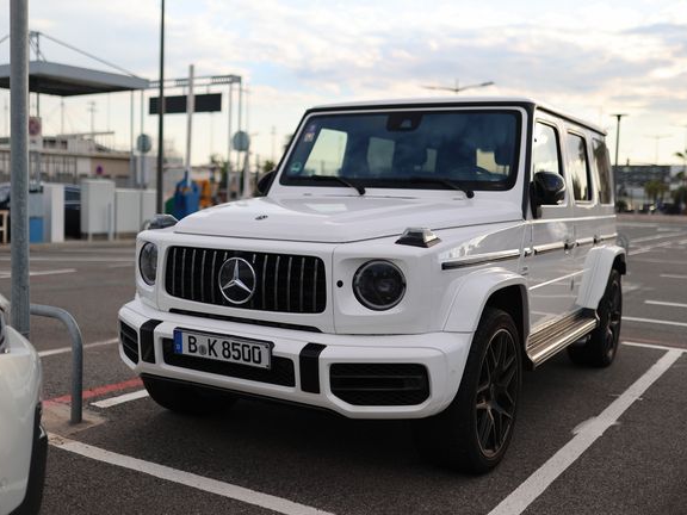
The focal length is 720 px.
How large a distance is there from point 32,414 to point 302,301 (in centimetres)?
129

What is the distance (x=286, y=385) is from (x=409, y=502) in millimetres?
773

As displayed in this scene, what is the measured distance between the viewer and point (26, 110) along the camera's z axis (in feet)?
12.6

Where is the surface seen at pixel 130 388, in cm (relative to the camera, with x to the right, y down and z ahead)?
(-150, 92, 504)

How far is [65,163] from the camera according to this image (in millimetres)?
57452

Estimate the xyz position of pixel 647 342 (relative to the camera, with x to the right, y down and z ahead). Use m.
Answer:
(3.13, 0.88, 7.47)

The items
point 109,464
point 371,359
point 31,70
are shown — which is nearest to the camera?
point 371,359

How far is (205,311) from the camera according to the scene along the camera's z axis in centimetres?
349

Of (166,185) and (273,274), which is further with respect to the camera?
(166,185)

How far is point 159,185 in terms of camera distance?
22.3 m

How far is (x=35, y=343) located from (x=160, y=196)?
15874 mm

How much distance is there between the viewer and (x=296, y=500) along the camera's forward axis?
3253 mm

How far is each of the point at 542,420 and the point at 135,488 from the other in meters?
2.58

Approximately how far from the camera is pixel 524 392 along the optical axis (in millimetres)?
5266

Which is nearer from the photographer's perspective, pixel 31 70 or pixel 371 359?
pixel 371 359

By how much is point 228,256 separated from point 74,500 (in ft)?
4.22

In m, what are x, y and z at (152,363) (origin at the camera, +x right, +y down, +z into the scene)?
(-0.95, 0.52, 3.55)

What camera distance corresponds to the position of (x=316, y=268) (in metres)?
3.21

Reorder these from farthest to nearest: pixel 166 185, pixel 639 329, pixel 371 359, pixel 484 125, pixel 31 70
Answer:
1. pixel 166 185
2. pixel 31 70
3. pixel 639 329
4. pixel 484 125
5. pixel 371 359

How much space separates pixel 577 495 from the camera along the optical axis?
135 inches

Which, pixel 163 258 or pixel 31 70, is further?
pixel 31 70

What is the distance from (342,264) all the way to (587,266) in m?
3.08

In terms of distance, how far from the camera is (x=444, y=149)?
178 inches
